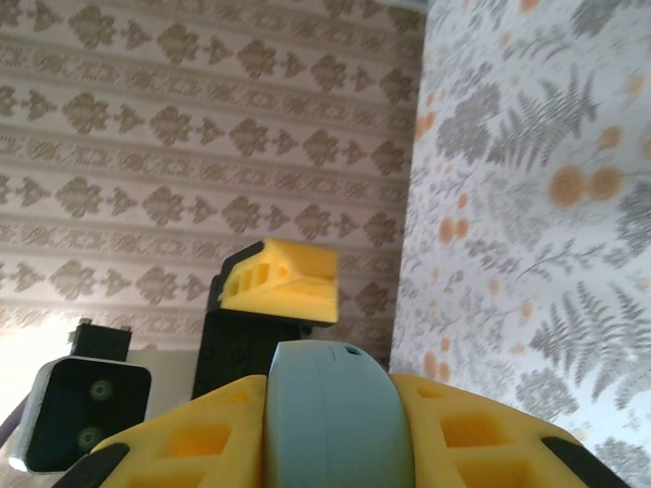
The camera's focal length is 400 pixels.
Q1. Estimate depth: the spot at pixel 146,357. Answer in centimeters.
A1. ~19 cm

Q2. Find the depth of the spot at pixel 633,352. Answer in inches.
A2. ~12 in

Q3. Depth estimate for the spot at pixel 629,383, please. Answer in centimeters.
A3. ~30 cm

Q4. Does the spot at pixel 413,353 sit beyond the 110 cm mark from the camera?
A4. nope

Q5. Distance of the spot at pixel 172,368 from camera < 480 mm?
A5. yep

